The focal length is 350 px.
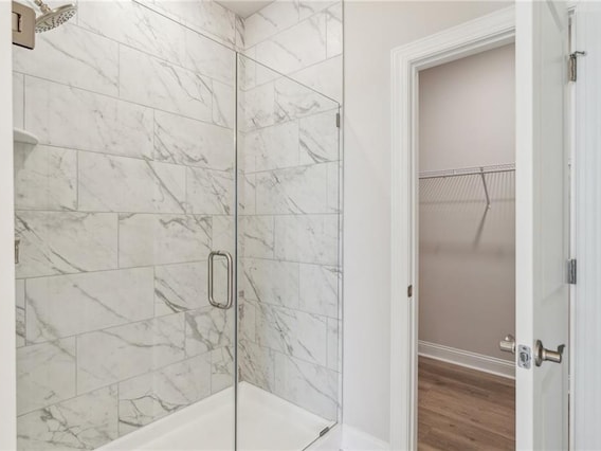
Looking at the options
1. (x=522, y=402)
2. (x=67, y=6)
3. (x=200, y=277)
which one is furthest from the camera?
(x=200, y=277)

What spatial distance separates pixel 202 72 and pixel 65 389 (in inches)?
69.0

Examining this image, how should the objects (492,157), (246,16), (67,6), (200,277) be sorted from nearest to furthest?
(67,6)
(200,277)
(246,16)
(492,157)

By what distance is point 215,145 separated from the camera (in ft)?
6.69

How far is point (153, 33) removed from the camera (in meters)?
1.80

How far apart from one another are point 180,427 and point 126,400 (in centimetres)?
36

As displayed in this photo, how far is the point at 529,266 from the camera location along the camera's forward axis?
0.88m

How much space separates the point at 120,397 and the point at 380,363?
1.32m

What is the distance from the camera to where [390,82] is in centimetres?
176

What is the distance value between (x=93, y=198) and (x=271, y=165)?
33.8 inches

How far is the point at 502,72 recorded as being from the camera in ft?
9.27

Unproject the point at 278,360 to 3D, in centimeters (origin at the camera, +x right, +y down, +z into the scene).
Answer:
(-12, 73, 187)

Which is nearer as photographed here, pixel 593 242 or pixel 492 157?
pixel 593 242

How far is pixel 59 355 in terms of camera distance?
1.49 meters

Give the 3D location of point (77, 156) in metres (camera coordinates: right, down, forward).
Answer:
(-1.01, -0.31, 1.53)

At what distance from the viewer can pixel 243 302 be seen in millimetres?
1732

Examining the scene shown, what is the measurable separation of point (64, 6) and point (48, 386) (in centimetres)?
150

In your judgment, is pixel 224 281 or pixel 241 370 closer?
pixel 241 370

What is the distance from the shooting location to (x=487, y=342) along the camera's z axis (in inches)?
115

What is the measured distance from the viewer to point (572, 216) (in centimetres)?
131

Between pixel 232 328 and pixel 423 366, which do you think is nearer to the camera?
pixel 232 328

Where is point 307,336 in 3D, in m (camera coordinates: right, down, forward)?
(0.04, 0.61, 1.92)

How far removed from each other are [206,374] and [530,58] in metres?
2.06
